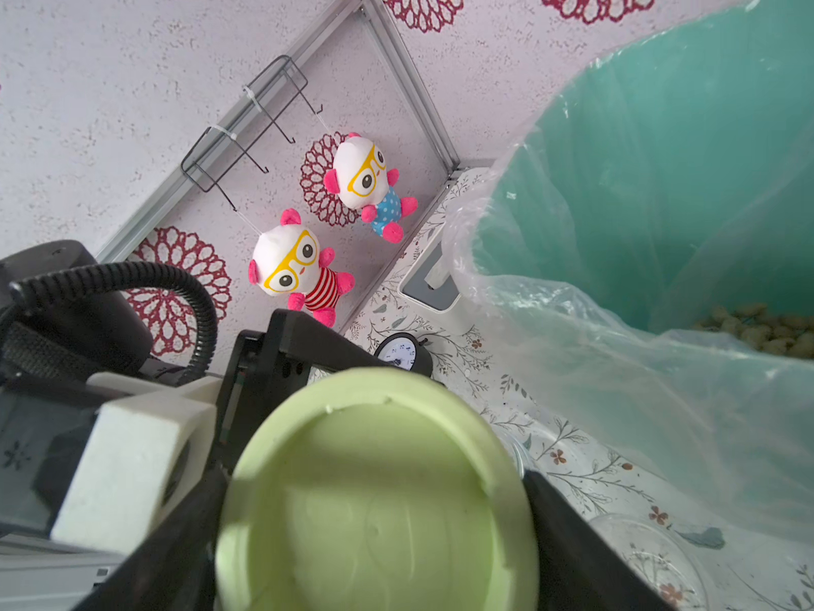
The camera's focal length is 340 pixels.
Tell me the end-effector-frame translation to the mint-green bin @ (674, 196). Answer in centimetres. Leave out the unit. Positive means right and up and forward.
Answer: (+23.9, +3.4, +21.9)
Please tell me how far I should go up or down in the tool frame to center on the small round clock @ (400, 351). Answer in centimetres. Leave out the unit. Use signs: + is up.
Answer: -20.9
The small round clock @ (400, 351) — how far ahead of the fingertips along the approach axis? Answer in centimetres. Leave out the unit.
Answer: 37.0
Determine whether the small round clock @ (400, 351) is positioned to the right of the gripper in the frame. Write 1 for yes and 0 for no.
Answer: 1
